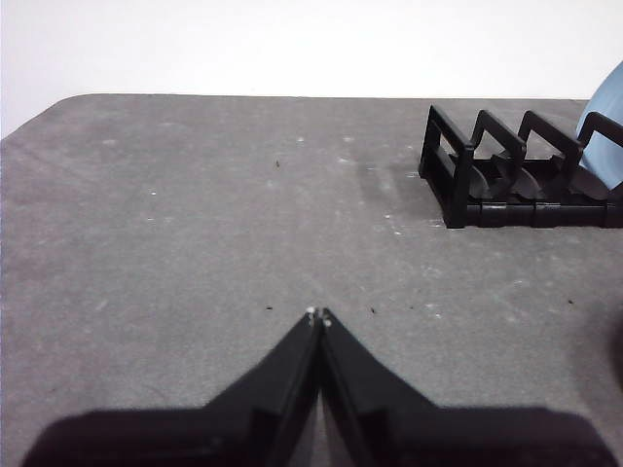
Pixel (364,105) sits 0.714 m from the camera.
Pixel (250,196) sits 0.447 m from the camera.
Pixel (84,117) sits 0.635 m from the camera.
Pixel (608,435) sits 0.235 m from the camera.
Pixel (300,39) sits 0.708 m from the camera.
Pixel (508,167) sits 0.404 m from the camera.
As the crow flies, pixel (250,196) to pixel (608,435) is 0.341 m.
